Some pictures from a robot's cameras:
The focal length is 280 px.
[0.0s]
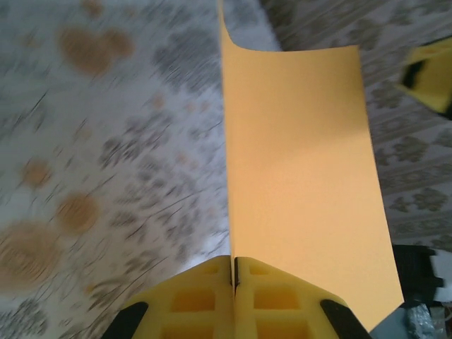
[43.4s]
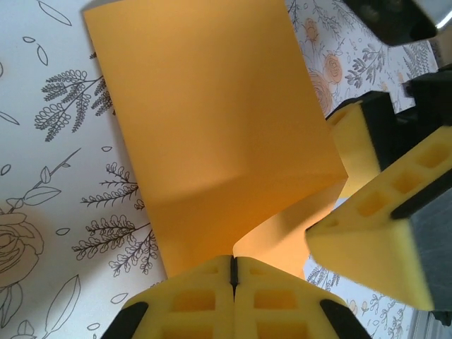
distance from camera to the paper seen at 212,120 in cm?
approximately 12.7 cm

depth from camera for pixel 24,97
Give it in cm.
approximately 10.4 cm

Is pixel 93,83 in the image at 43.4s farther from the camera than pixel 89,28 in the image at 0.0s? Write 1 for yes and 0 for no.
0

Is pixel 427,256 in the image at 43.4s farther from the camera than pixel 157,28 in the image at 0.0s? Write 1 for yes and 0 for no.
0

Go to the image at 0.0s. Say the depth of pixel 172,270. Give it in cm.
approximately 24.7 cm

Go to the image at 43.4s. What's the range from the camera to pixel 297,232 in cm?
approximately 13.0 cm

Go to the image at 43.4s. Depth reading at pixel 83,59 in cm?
approximately 11.8 cm

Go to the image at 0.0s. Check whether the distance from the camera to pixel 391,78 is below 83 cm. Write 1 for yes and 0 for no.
1

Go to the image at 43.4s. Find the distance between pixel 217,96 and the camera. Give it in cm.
approximately 12.7 cm

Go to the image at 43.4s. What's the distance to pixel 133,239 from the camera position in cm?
approximately 12.3 cm

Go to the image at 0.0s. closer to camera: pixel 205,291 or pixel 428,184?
pixel 205,291

